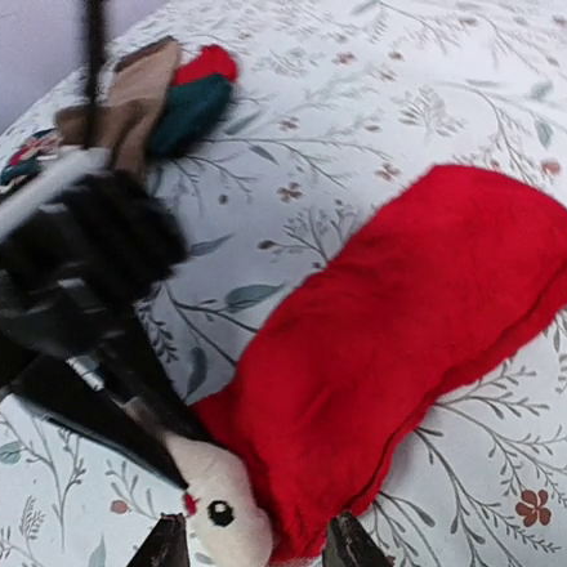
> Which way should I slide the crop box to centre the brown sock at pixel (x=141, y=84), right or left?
left
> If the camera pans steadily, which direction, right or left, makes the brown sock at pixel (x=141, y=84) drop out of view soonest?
right
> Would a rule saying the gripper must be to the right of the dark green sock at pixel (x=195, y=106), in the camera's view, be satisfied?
yes
